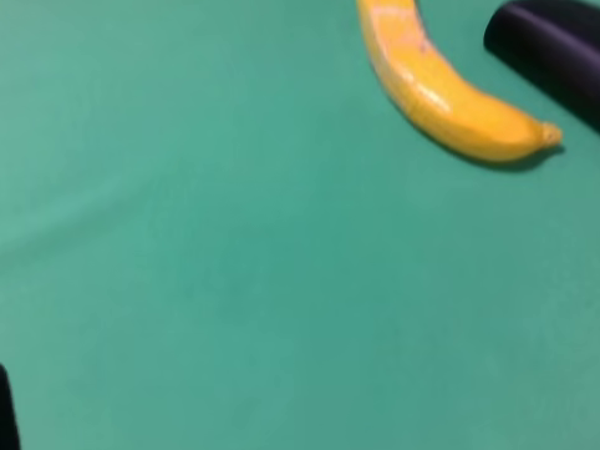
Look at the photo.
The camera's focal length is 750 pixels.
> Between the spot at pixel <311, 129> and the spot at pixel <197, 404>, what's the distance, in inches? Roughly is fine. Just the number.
7
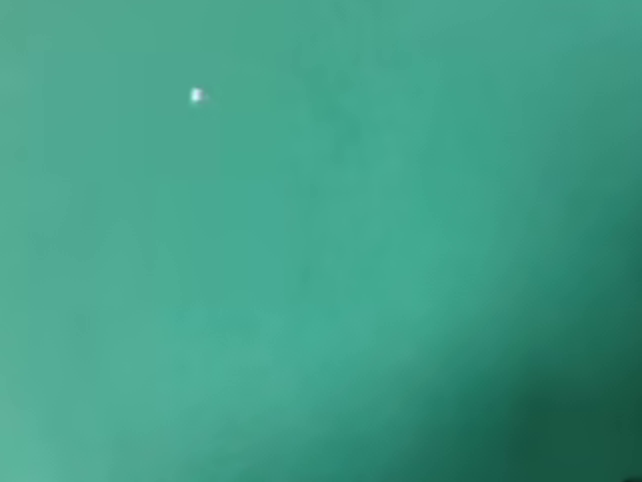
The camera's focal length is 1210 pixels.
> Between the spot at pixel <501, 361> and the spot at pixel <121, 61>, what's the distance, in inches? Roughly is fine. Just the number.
4
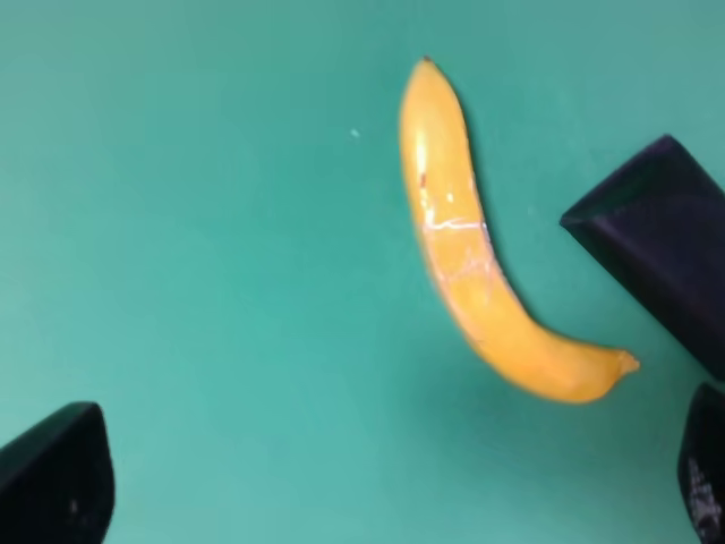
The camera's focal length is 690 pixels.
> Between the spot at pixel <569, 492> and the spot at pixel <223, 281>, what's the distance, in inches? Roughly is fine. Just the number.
8
